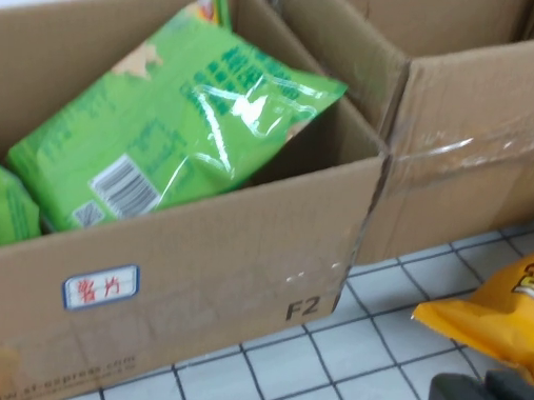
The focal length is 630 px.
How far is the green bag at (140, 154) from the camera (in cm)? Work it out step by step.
True size ≈ 16.1 cm
Edges: (51, 227), (265, 54)
Size in the image = sqrt((265 - 51)^2 + (227 - 54)^2) = 275 px
Distance from the camera = focal length * true size / size in the image = 630 * 16.1 / 275 = 36.9 cm
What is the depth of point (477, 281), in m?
0.49
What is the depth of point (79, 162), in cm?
37.8
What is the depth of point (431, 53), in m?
0.56
